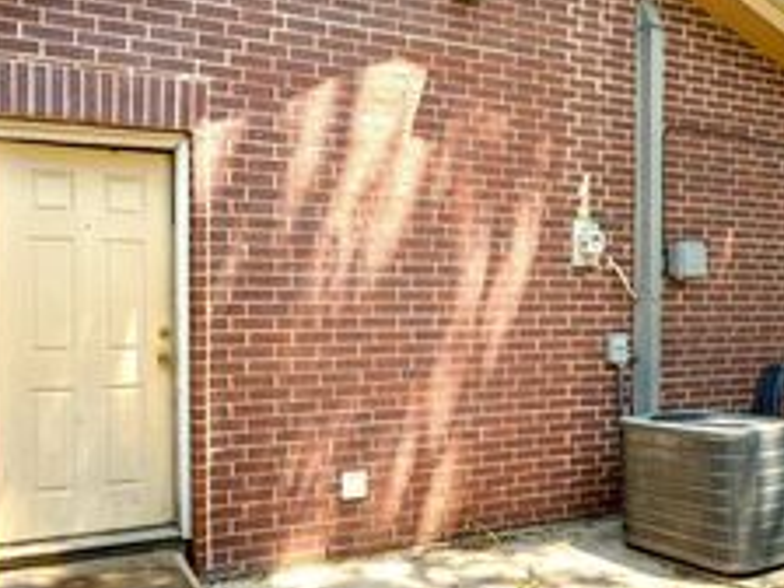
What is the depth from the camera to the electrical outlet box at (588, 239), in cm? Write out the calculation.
Opposite edges: (588, 215), (588, 269)
Actual size parallel to the image plane ≈ 35.1 cm
Size in pixels = 269 - 215 = 54 px
Focal length ≈ 750 px
Distance = focal length · actual size / size in pixels = 750 · 35.1 / 54 = 487.5 cm
